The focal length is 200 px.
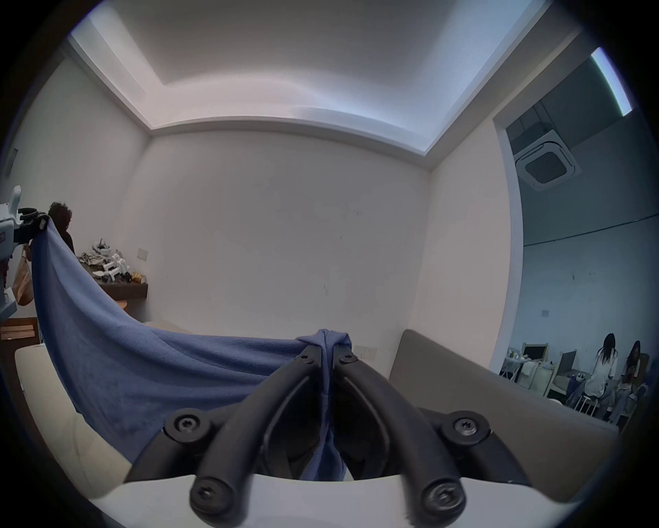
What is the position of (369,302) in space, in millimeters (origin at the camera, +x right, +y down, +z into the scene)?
(291, 276, 1382)

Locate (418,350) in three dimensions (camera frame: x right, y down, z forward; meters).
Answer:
(0.553, 0.533, 1.059)

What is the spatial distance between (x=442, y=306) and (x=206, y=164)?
2182 millimetres

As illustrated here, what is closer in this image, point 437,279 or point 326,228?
point 437,279

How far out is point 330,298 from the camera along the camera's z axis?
1.371 m

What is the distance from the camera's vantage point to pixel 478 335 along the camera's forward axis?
0.677m

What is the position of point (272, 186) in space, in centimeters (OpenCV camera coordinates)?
(-44.7, -61.2, 141.4)

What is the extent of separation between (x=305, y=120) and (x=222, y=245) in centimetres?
121.8

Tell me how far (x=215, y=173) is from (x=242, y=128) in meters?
0.506

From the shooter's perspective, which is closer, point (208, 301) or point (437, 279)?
point (437, 279)

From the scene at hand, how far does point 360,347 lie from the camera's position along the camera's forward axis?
135.0 centimetres

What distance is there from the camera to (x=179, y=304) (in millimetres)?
1304

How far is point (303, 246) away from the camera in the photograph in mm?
1392

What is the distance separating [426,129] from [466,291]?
155.3 cm

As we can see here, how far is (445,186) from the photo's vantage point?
4.082ft

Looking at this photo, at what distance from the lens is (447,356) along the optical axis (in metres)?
0.780

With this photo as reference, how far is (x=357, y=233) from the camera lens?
1.418 meters

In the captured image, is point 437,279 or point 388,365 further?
point 388,365

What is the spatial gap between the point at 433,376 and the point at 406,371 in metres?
0.309

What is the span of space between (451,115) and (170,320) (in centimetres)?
272.5

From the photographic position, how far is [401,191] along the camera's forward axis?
146.2cm
